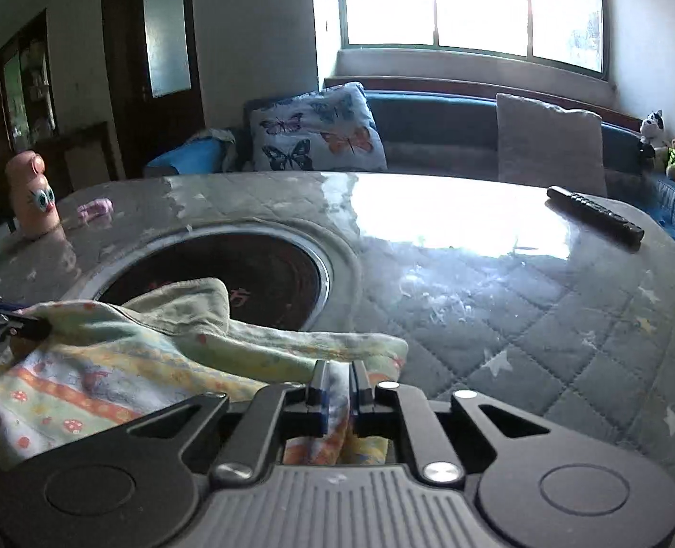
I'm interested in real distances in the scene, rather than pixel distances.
> Point (418,118) is how far from point (117,231)? Answer in a sentence.
The vector from point (117,231) to point (418,118) has a length of 156.4 centimeters.
> Point (220,202) is how far from point (236,101)? Answer in a sentence.
The vector from point (236,101) to point (220,202) has a length of 176.5 centimeters.
> Point (501,121) is how far from point (591,234)? Answer in a sentence.
The vector from point (591,234) to point (501,121) has a length of 139.8 centimeters.
> What's nearer the camera in this picture, point (418,118) or point (236,101)? Answer in a sentence.
Out of point (418,118) and point (236,101), closest to the camera is point (418,118).
> how far away is point (501,121) from the camera in this shot
Answer in a sentence.
From the viewpoint of this photo, point (501,121) is 147.3 centimeters away.
> how far away is point (117,231) from the camera in this shot
Answer in a sentence.
Point (117,231) appears at a camera distance of 42.9 centimeters.
> I need to know which is nearer the camera, point (220,202) or point (591,234). Answer in a sentence.
Of point (220,202) and point (591,234), the lower depth value goes to point (591,234).
